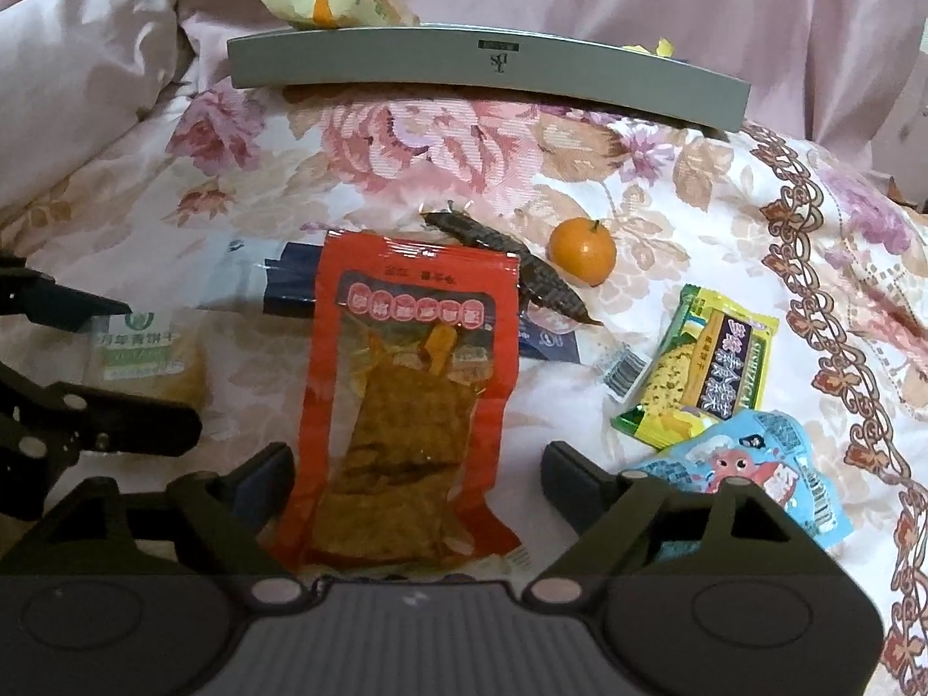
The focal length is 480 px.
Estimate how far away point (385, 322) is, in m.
0.154
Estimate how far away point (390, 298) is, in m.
0.158
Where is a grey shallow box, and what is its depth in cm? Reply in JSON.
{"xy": [429, 54], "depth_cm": 24.9}
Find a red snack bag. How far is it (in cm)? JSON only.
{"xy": [411, 379], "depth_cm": 14.4}
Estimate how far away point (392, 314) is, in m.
0.156
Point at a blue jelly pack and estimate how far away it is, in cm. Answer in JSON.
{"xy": [761, 446], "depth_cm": 13.4}
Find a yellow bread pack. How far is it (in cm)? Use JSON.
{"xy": [708, 374], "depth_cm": 17.1}
